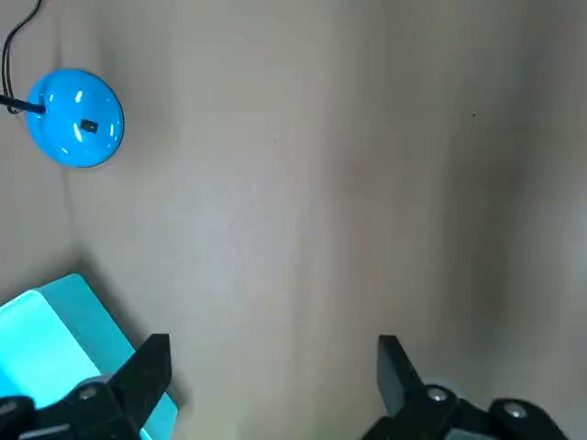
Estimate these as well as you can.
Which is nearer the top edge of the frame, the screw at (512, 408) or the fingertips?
The fingertips
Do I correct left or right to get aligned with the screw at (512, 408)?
Right
